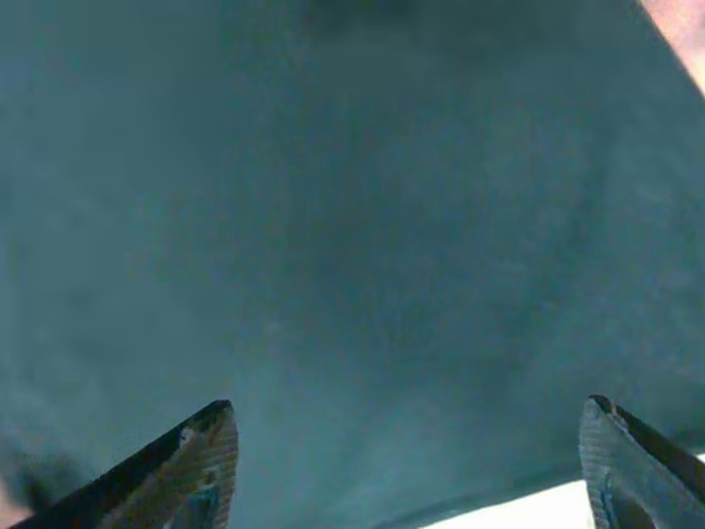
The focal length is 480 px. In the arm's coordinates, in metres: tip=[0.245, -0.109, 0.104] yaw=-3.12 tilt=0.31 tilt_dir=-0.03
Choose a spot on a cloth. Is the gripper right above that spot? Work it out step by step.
Cloth: pixel (382, 221)
Where the gripper would land: (494, 238)
Gap right in the image ≈ -0.050 m
Gap up in the image ≈ 0.002 m
Image right, in the arm's axes = (cos(yaw), sin(yaw)) = (cos(-3.12), sin(-3.12)) = (-1.000, -0.022)
Image up, in the arm's axes = (-sin(yaw), cos(yaw)) = (0.022, -1.000)
Move = gap right × image right + gap up × image up = -0.050 × (-1.000, -0.022) + 0.002 × (0.022, -1.000) = (0.050, -0.001) m
Target = tip + move = (0.245, -0.109) + (0.050, -0.001) = (0.295, -0.110) m
Distance to move = √(0.050² + (-0.001)²) = 0.050 m
Lined up (within 0.02 m)? 0.050 ≥ 0.02, so no
